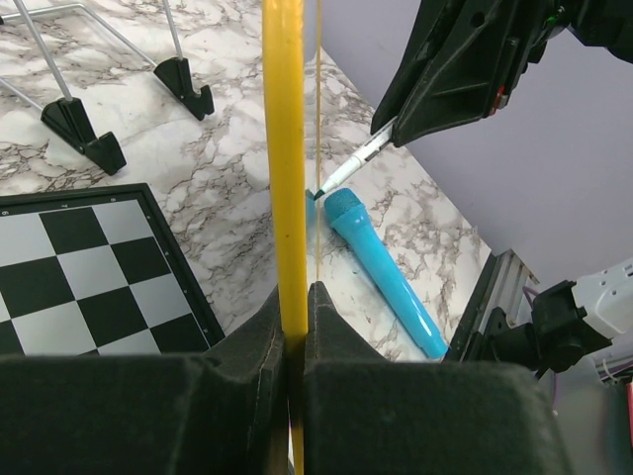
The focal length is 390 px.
Operator: camera to the point at (517,67) distance pls
A) 4.6 inches
B) 9.7 inches
C) 2.2 inches
D) 20.5 inches
Robot: B
Operator: camera to the point at (538,118) distance pls
A) 124.0 inches
B) 74.1 inches
C) 26.5 inches
D) 44.3 inches
Robot: C
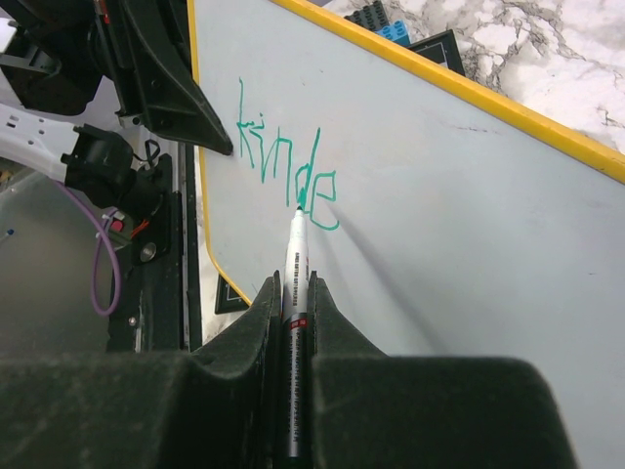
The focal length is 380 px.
Operator: camera to the point at (198,314) distance pls
A) 53.3 inches
B) 31.8 inches
C) 19.0 inches
Robot: C
Operator: camera to the point at (390,29) distance pls
A) 42.3 inches
B) 19.9 inches
C) 9.4 inches
D) 89.7 inches
Robot: B
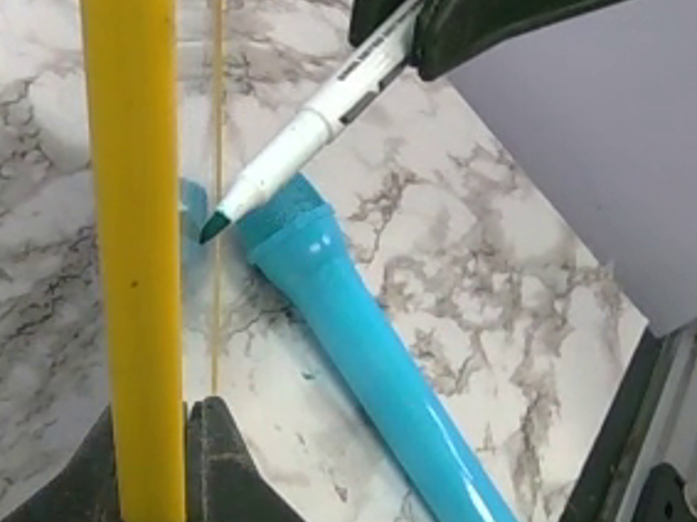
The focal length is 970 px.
Operator: camera to the point at (410,121) distance pls
A) 17.6 inches
B) 27.9 inches
Robot: B
Operator: camera to the point at (648,33) distance pls
A) 16.2 inches
B) 30.4 inches
Robot: B
